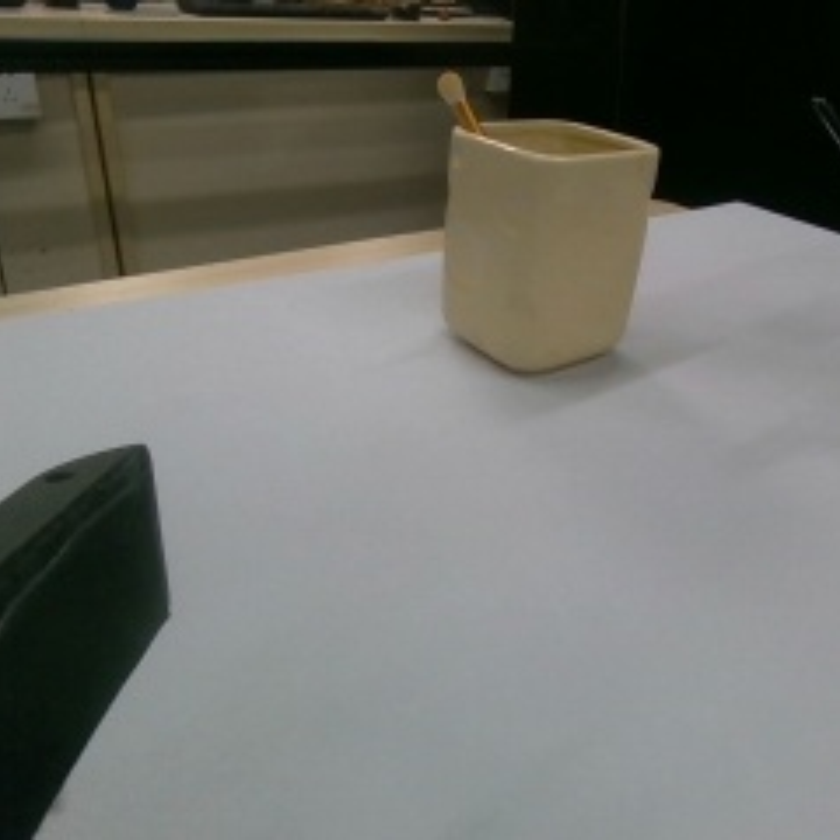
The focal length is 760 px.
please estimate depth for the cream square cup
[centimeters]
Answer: Roughly 33.4 cm.
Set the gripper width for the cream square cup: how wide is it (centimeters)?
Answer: Roughly 9.7 cm.
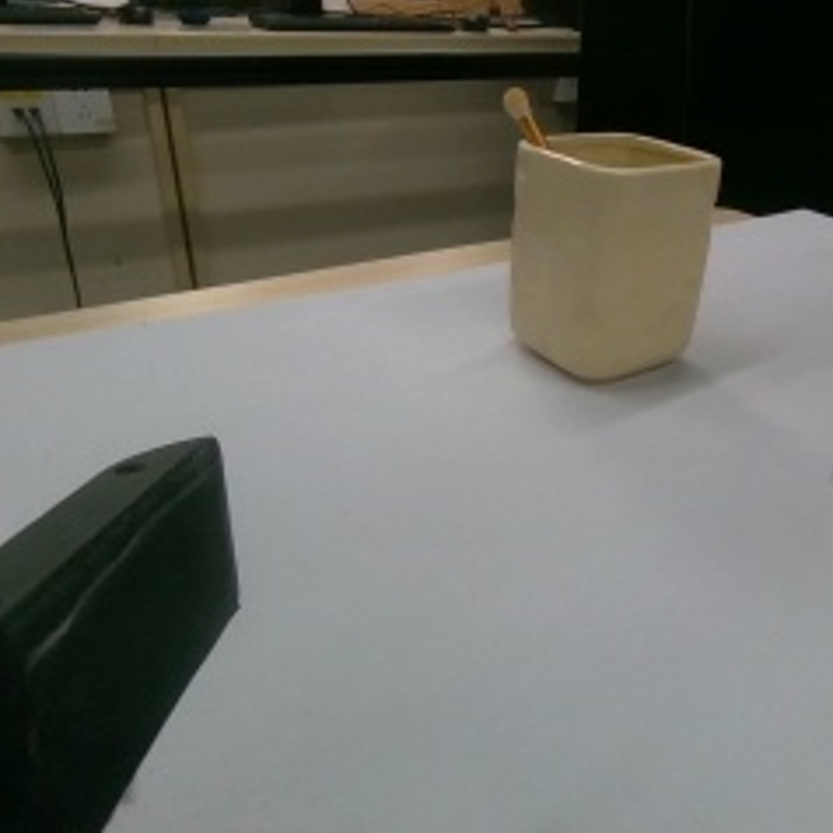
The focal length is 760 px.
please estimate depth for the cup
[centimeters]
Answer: Roughly 34.0 cm.
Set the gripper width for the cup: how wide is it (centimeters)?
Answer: Roughly 10.0 cm.
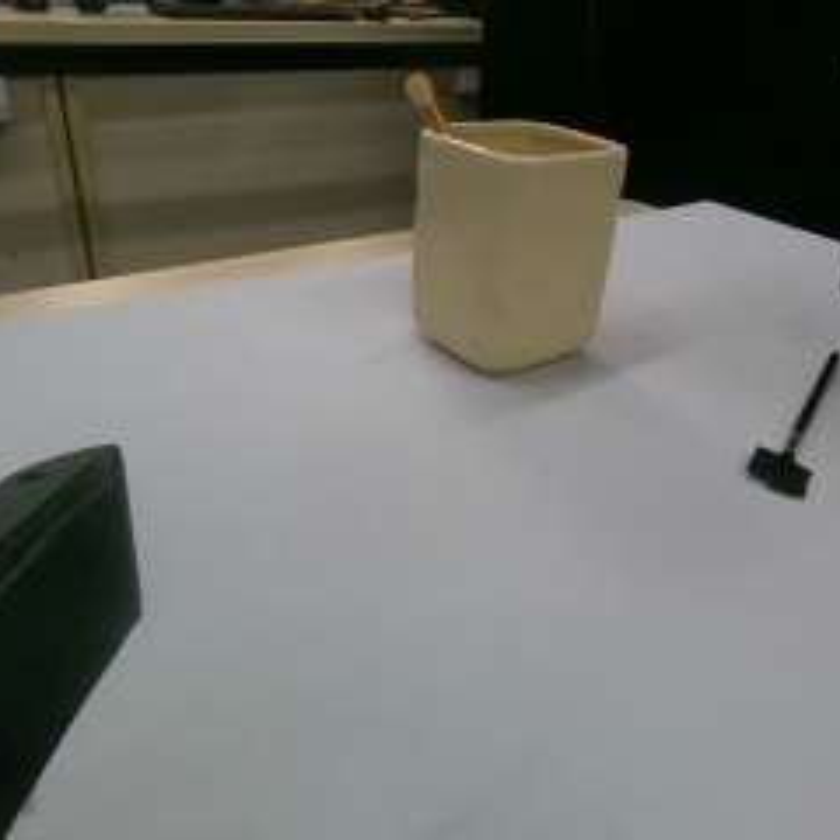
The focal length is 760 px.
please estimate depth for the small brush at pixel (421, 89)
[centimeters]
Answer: Roughly 36.4 cm.
